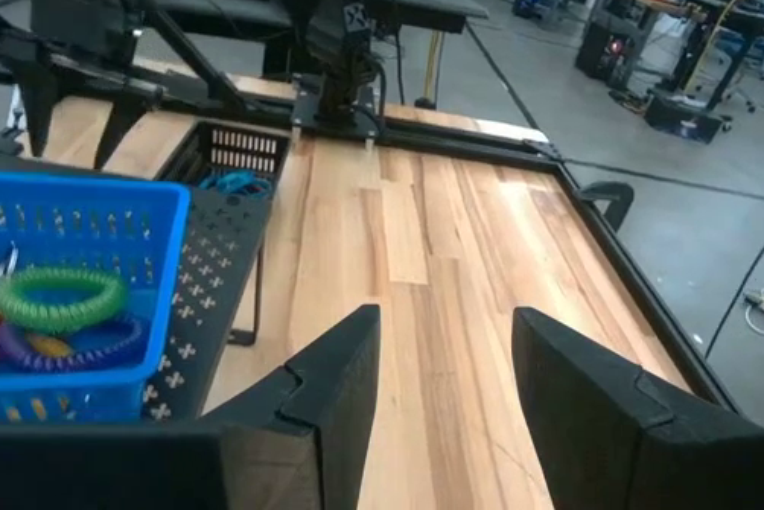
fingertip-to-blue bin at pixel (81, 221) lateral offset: left 0.160 metres
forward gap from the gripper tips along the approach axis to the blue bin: 0.117 metres
